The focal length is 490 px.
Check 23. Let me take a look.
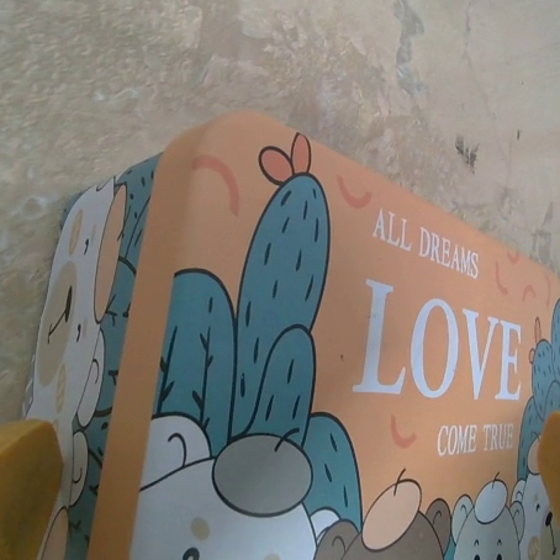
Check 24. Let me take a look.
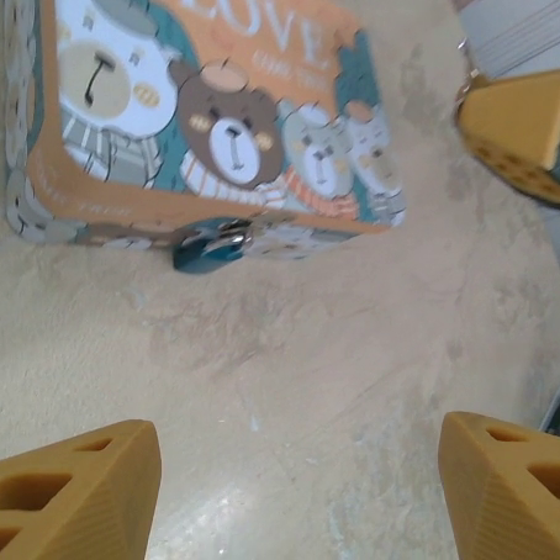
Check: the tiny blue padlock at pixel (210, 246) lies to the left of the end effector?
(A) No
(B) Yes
(B) Yes
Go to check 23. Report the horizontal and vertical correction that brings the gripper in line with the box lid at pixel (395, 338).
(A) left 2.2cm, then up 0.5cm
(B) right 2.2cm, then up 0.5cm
(B) right 2.2cm, then up 0.5cm
